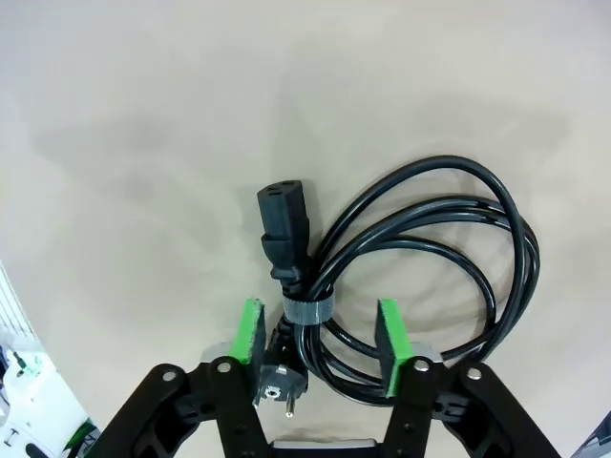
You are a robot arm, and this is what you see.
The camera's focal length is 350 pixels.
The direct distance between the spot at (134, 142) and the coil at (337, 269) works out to 11.7 cm.
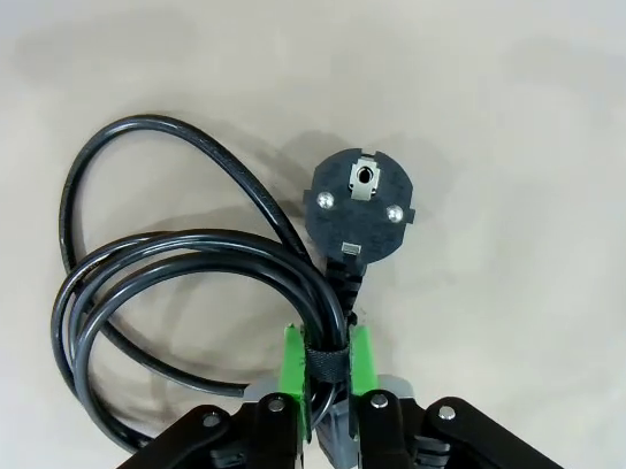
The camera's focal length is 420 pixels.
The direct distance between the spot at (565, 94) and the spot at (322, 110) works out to 10.8 cm.
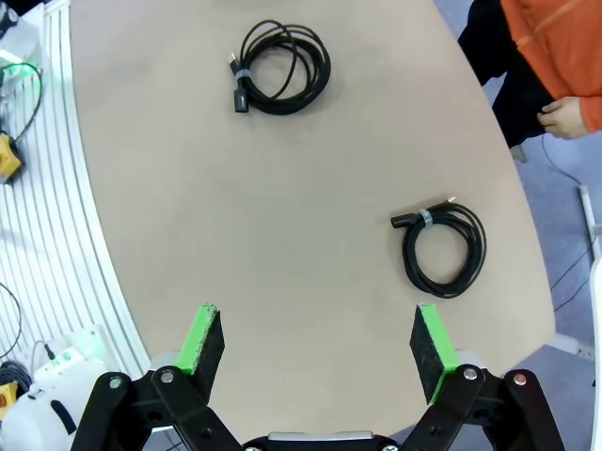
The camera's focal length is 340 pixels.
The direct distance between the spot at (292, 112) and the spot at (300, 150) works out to 5.4 cm.
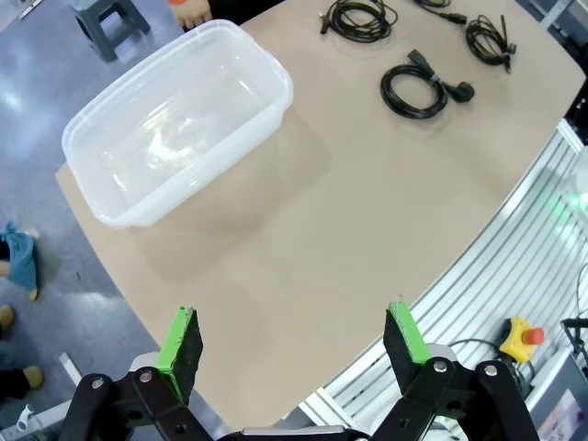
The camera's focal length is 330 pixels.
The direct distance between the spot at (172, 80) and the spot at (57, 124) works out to 155.2 cm.
